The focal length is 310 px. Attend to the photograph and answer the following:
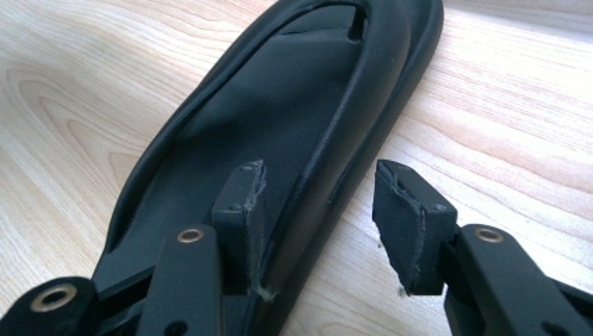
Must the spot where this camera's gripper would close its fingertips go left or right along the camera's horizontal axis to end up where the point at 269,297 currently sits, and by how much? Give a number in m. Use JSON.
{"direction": "left", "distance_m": 0.018}

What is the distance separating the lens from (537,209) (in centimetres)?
13.3

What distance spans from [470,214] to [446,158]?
30 mm

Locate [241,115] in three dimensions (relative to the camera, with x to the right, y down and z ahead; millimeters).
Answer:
(-32, -31, 178)

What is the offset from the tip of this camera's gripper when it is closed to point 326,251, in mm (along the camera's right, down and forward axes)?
(6, 34, 34)

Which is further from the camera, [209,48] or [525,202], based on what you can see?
[209,48]

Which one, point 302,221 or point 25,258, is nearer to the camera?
point 302,221

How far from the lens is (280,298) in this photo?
11.2cm

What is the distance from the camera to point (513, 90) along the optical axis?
0.520ft

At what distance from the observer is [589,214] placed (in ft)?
0.419

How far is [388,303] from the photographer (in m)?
0.131

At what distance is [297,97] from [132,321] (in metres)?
0.137

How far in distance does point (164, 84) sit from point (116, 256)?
12.4cm

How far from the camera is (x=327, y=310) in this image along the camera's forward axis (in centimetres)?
13.6

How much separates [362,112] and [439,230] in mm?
42

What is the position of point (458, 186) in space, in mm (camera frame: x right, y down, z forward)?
(78, 9, 145)

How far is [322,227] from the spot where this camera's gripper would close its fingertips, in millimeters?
20

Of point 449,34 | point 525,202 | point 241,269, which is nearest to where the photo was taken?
point 241,269

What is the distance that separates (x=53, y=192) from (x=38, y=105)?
93mm

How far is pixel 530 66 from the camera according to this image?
16.2 centimetres

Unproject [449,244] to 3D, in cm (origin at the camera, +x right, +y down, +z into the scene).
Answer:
(3.7, 1.8, 7.2)

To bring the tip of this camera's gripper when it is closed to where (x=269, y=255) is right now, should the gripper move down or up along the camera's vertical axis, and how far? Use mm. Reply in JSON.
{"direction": "down", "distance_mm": 21}

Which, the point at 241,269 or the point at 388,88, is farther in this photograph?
the point at 388,88

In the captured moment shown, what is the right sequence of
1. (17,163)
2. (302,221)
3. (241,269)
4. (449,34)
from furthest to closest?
(17,163), (449,34), (302,221), (241,269)

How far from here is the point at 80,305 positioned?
5.3 centimetres

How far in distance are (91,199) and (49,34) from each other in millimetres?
204

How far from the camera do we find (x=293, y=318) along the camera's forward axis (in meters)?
0.138
